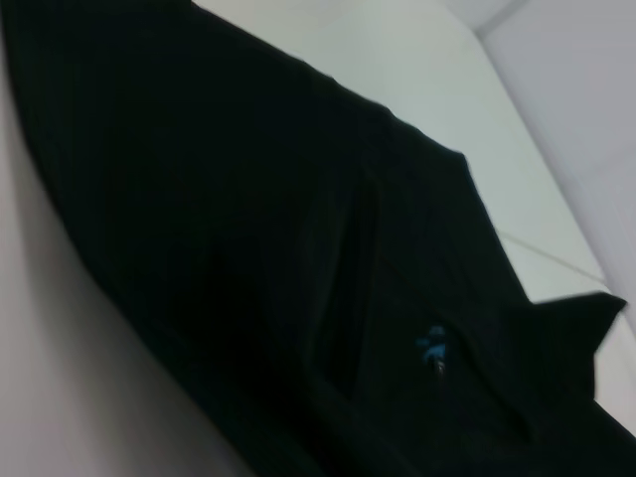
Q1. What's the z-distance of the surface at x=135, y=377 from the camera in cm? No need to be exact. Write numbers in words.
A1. twenty-four centimetres

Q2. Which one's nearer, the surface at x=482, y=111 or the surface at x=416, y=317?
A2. the surface at x=416, y=317

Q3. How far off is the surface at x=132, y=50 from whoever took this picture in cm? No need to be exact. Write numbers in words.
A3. thirty-five centimetres

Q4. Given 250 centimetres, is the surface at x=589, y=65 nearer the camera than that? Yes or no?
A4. yes

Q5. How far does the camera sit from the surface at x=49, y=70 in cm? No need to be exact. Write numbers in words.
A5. twenty-nine centimetres

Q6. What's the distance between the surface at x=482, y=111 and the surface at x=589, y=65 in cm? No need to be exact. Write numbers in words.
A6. twenty-seven centimetres

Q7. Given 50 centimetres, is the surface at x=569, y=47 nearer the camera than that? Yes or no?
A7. no

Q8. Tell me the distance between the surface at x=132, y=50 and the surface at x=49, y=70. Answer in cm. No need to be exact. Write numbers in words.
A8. six centimetres

